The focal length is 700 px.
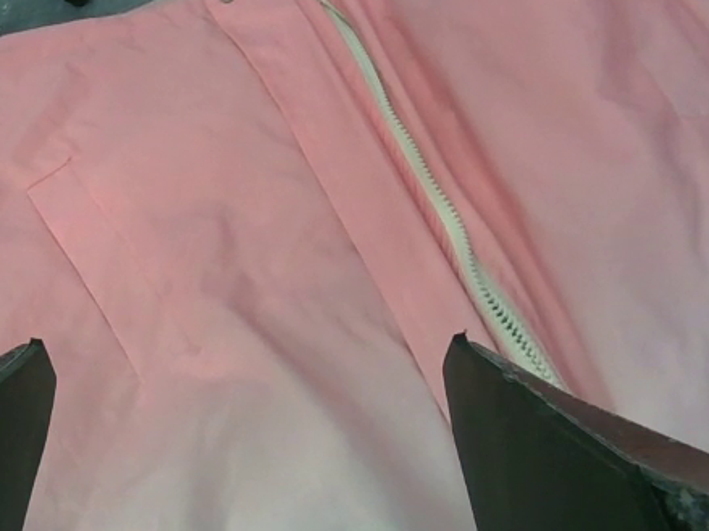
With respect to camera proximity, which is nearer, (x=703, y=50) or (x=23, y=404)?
(x=23, y=404)

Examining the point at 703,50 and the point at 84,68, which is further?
the point at 84,68

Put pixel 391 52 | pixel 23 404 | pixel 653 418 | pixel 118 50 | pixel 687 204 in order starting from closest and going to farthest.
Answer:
pixel 23 404
pixel 653 418
pixel 687 204
pixel 391 52
pixel 118 50

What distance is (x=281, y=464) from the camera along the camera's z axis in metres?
0.292

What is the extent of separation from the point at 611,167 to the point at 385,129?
11.8 centimetres

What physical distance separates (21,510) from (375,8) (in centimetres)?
37.0

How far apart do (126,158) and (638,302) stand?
10.87 inches

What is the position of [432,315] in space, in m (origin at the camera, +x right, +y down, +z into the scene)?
(0.034, 0.023, 0.324)

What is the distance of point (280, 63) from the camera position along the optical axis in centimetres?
41.5

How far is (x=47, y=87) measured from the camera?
41.5cm

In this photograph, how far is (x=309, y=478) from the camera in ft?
0.940

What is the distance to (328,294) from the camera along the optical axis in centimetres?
34.2

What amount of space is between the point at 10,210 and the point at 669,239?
333 mm

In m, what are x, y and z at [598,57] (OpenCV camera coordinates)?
(0.104, -0.090, 0.321)

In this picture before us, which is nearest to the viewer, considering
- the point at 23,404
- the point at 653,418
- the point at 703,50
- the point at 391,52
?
the point at 23,404

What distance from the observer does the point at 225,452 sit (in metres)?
0.299

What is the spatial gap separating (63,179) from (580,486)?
36.8 cm

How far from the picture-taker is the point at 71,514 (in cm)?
29.1

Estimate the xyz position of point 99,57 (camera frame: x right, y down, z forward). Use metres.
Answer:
(-0.164, -0.134, 0.433)

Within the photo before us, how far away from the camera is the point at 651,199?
11.80 inches

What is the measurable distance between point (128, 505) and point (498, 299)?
0.184 m

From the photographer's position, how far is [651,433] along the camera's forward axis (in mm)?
101
